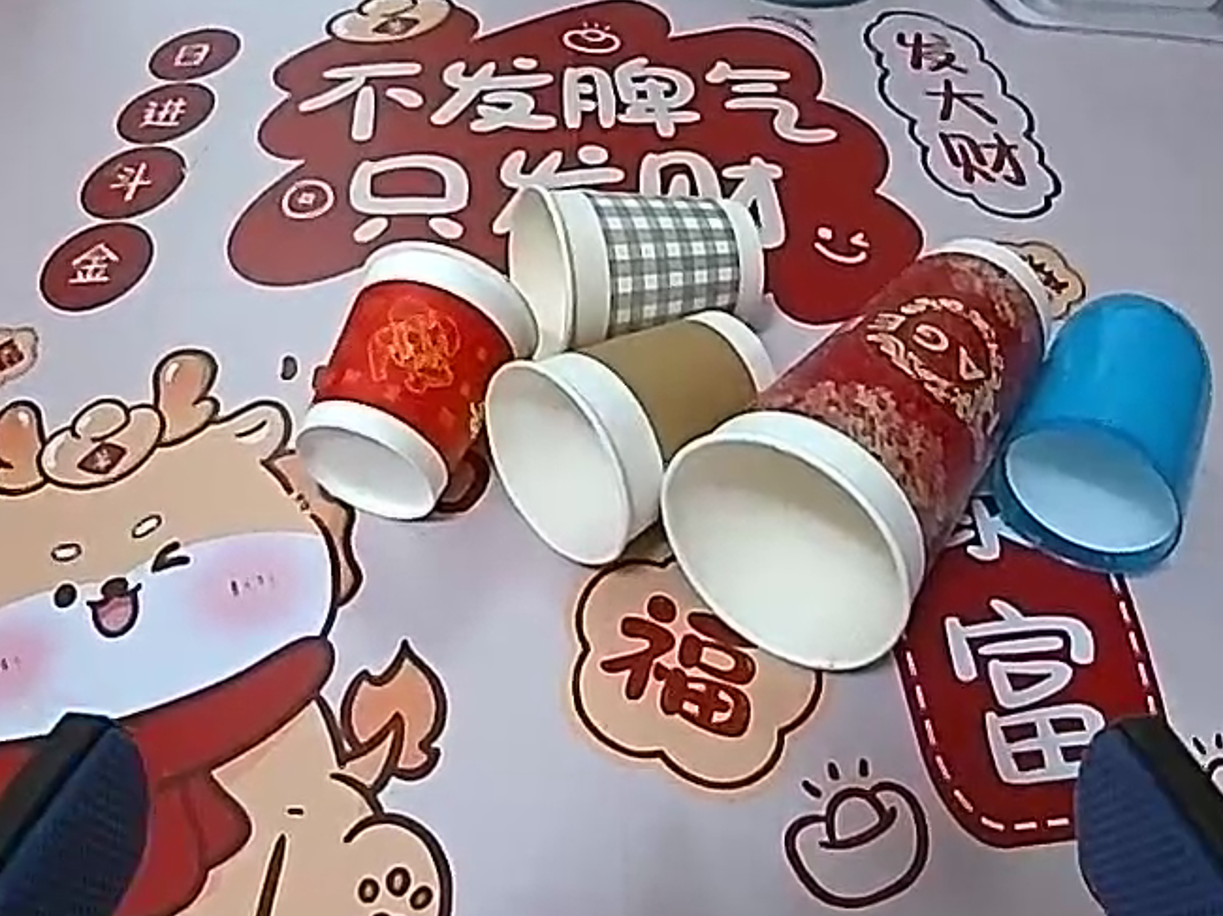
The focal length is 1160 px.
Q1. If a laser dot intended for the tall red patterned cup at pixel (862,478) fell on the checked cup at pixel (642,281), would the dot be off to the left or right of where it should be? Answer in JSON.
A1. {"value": "left"}

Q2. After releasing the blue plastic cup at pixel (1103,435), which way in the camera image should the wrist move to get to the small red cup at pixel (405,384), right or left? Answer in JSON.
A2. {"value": "left"}

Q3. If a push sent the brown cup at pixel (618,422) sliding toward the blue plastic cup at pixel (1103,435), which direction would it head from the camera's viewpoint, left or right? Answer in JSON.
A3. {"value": "right"}

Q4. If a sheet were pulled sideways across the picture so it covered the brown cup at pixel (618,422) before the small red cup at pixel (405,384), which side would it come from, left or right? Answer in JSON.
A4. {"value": "right"}

